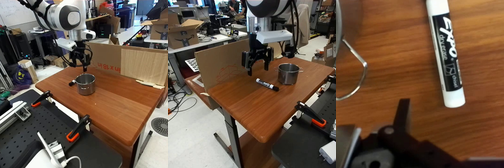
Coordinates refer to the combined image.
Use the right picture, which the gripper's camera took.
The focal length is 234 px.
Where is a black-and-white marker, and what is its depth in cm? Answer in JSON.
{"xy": [446, 49], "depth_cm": 19.5}
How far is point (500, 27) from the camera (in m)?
0.21
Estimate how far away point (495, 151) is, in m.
0.24
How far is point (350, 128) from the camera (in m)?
0.11
